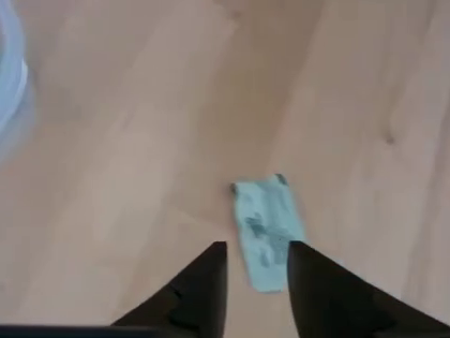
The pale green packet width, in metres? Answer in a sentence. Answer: From the image, the width of the pale green packet is estimated at 0.037 meters.
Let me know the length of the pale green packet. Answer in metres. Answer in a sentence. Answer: The longest visible dimension of the pale green packet is 0.061 meters.
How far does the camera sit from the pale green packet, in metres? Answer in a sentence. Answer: The pale green packet has a depth from the camera of 0.192 meters.
